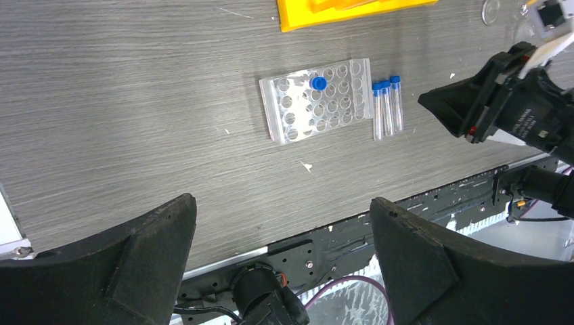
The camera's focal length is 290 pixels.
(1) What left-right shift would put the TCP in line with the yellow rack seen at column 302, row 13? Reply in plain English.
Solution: I need to move sideways to line up with the yellow rack, and the move is 0.020 metres to the right.
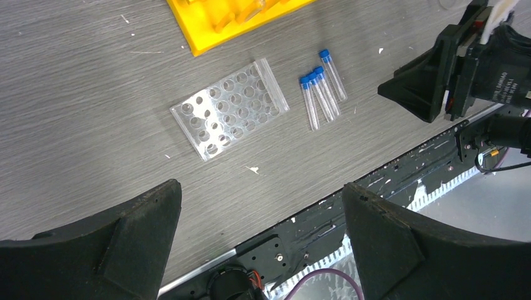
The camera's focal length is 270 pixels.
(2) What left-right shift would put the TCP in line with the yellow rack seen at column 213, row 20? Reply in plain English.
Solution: I need to move sideways to line up with the yellow rack, and the move is 0.060 metres to the left.
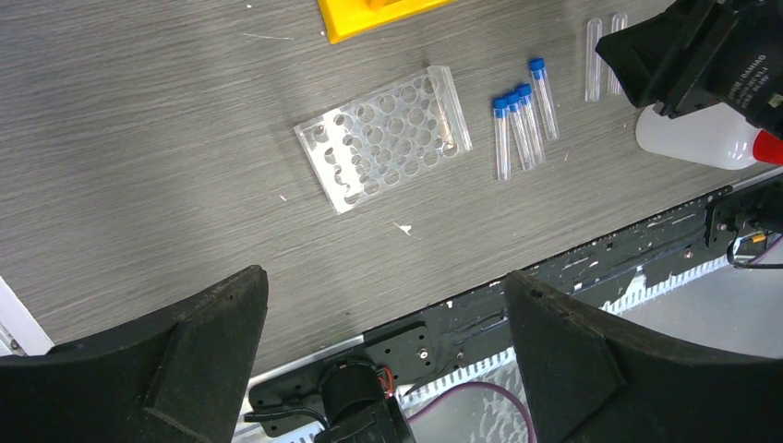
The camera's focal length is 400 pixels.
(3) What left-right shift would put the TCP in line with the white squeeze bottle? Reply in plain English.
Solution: I need to move sideways to line up with the white squeeze bottle, and the move is 0.299 metres to the right.
